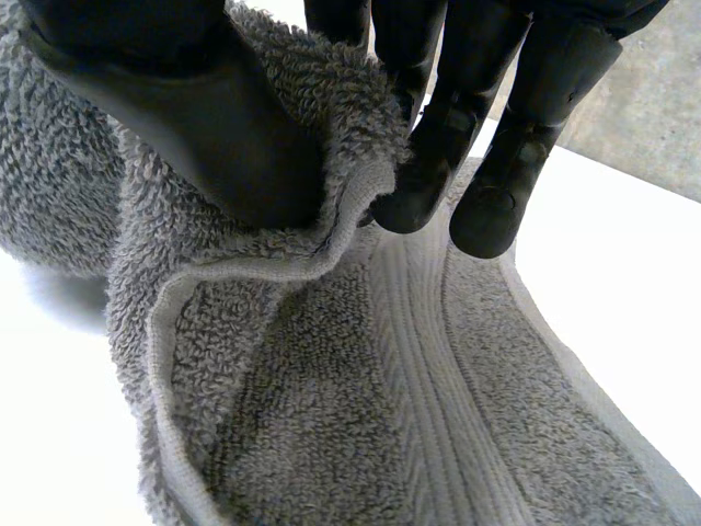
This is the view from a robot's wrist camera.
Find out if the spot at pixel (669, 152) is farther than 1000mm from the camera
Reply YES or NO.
NO
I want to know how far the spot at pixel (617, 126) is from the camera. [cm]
57.7cm
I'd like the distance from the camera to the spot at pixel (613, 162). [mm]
589mm
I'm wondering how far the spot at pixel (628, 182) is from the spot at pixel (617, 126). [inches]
3.8in
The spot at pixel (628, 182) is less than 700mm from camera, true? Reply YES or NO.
YES
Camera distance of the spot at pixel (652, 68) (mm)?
536mm
